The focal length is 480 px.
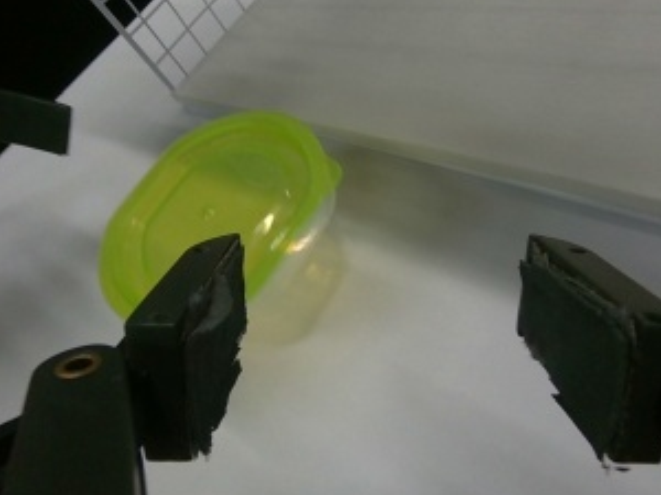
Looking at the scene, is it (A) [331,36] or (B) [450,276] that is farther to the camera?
(A) [331,36]

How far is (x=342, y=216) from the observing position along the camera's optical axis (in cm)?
24.3

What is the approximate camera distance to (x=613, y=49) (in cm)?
20.5

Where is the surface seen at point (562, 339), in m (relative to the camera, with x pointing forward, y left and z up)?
(0.086, -0.043, -0.017)

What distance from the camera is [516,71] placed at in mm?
222

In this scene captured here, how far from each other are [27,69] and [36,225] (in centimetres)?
25.3

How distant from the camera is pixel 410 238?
8.57 inches

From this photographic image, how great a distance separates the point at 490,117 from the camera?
21.4 centimetres

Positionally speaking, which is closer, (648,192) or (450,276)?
(648,192)

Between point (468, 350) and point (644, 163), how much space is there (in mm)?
95

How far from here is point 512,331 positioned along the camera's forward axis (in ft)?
0.582

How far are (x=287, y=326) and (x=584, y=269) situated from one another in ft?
0.514

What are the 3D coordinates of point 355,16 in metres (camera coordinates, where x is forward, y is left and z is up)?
(0.306, -0.017, 0.149)

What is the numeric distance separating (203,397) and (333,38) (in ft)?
0.906

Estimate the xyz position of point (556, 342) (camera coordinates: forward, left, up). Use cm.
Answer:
(8.9, -4.3, -1.8)

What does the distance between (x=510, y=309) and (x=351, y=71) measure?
0.551 feet

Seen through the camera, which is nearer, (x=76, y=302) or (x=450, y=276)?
(x=450, y=276)

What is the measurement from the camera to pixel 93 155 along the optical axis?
38.6cm

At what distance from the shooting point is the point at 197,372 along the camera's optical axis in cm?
7.4

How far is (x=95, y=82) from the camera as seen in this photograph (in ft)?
1.515

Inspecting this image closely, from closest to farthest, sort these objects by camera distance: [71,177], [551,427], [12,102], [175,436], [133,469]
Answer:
[133,469] → [175,436] → [551,427] → [12,102] → [71,177]

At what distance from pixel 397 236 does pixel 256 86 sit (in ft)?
0.515

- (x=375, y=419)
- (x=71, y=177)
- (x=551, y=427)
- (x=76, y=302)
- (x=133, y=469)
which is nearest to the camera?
(x=133, y=469)
